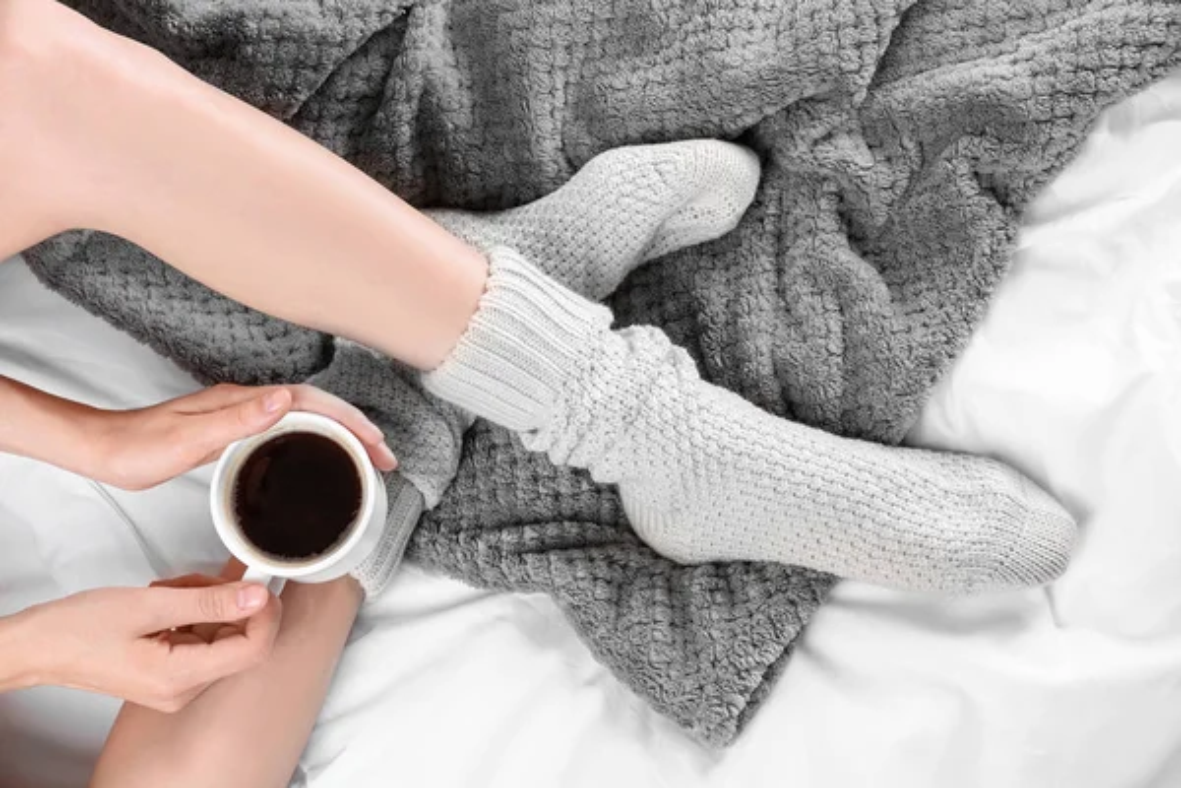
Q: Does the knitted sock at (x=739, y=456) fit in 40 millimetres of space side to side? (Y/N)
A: N.
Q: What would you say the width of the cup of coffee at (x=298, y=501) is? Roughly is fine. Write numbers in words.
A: Ninety millimetres.
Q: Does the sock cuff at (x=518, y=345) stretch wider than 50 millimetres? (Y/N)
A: Y.
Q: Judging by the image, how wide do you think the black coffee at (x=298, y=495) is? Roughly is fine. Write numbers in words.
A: Sixty-eight millimetres.
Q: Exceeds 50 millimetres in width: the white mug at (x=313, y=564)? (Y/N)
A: Y.
